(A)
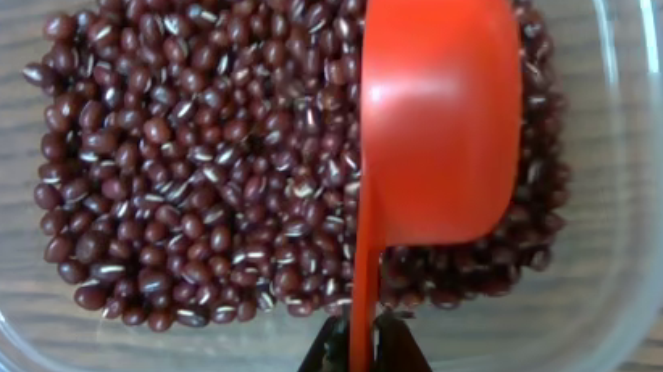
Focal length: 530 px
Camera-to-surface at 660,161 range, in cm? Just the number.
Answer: 15.7
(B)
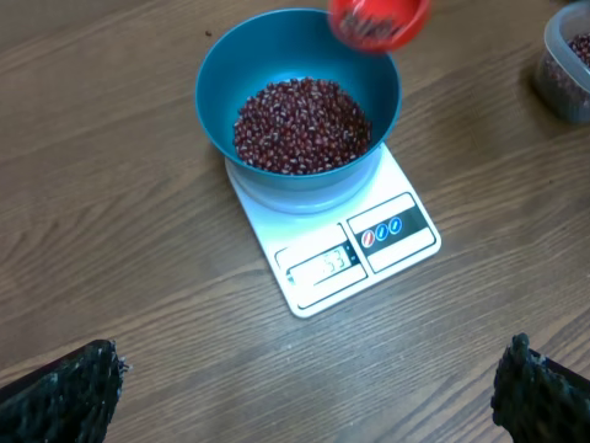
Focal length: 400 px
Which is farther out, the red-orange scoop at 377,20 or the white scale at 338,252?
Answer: white scale
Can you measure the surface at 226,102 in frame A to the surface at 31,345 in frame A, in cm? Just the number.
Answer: 12.9
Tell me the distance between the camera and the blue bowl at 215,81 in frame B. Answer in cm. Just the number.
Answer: 35.0
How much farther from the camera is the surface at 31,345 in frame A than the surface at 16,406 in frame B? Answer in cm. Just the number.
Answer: 13.2
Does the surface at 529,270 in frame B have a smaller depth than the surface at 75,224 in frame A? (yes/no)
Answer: no
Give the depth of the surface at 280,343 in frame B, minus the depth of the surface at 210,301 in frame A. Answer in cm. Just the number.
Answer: 20.9
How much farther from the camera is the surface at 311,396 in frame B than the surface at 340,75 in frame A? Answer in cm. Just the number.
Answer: 20.6
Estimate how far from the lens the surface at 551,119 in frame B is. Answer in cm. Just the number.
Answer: 42.3
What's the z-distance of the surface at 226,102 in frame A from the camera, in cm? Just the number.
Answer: 13.4
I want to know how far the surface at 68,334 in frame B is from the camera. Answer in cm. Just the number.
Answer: 36.3
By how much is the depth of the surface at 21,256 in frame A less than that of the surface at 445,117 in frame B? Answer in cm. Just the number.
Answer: 23.2
